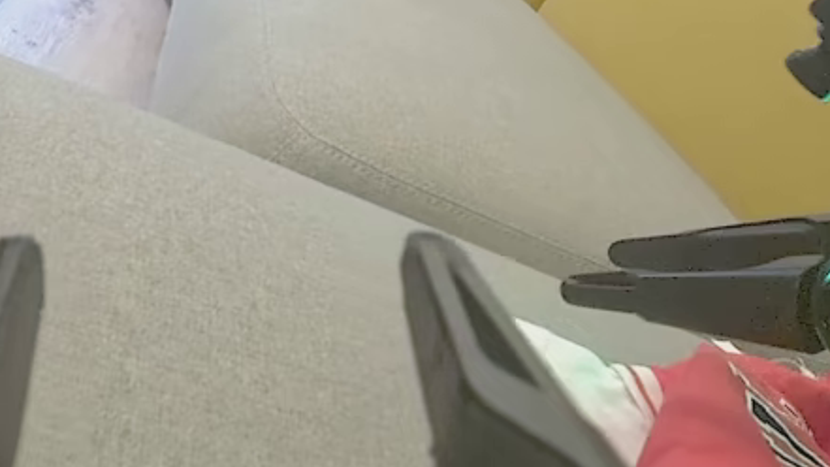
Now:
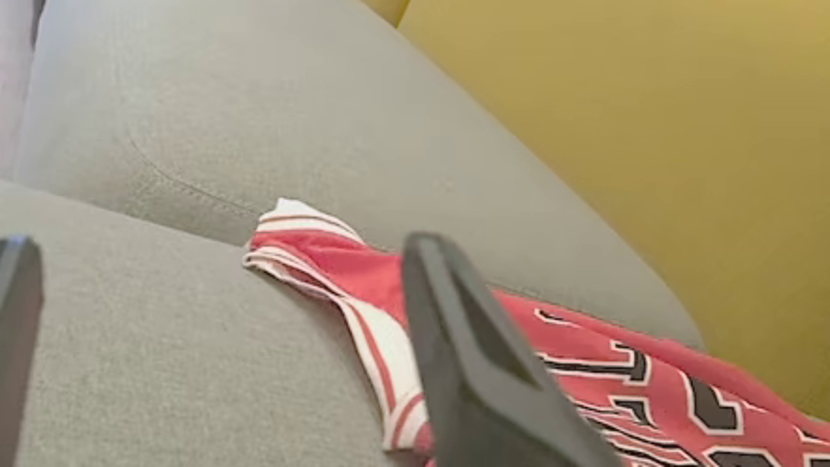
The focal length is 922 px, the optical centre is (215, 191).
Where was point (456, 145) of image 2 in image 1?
[597, 135]
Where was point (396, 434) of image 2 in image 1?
hidden
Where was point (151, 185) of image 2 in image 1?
[294, 141]
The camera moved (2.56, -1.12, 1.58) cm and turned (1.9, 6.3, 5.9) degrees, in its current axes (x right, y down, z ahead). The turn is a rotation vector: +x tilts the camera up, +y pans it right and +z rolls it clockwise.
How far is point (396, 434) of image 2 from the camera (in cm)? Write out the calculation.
Same point in image 1: hidden, so can't triangulate
Depth by eye ≈ 32.5 cm
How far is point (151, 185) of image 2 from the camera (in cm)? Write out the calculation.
Same point in image 1: (294, 141)
Lens distortion: small
Corrected for the turn = (294, 141) rotated by (-1.9, -6.3, -5.9) degrees = (189, 169)
Parallax in x = 189 − 151 = 38 px
Pixels from centre = 189 − 215 = -26 px
Depth = (focal length × move right − pixels from centre × move ahead) ÷ parallax = (922 × 2.56 − (-26) × 1.58) ÷ 38 = (2360.32 − (-41.08)) ÷ 38 = 2401.4 ÷ 38 = 63.2 cm
